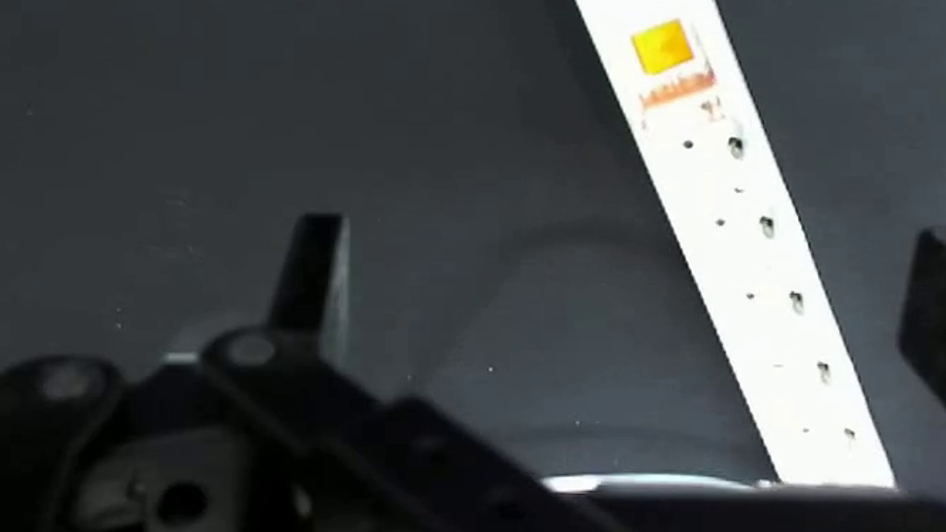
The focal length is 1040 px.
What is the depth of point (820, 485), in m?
0.503
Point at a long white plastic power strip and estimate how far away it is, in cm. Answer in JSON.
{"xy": [742, 239], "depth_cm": 46.6}
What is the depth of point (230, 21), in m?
0.496
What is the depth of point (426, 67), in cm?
48.9
